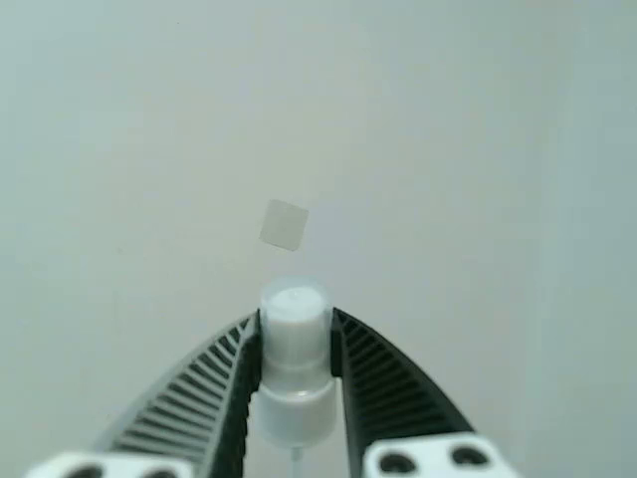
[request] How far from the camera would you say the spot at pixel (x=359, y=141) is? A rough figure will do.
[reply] approx. 56 centimeters
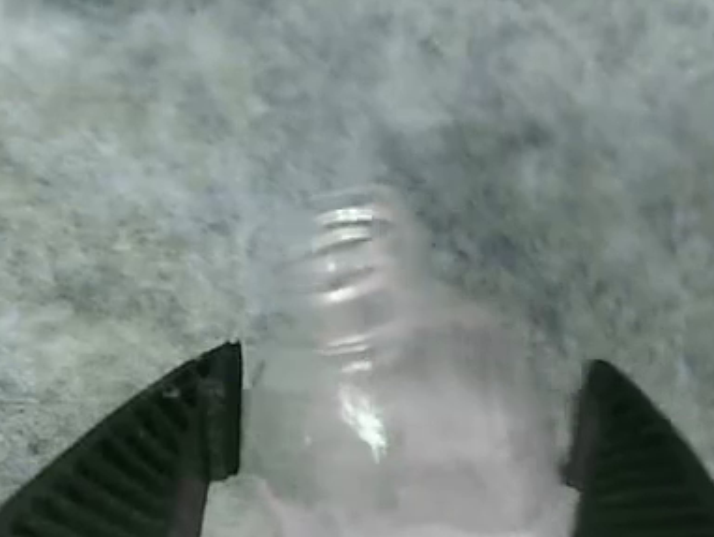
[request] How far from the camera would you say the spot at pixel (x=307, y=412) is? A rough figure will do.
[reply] approx. 13 centimeters
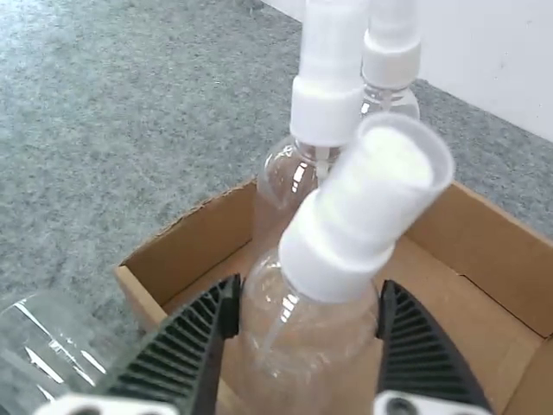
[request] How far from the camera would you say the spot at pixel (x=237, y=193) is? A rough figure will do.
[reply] approx. 24 centimeters
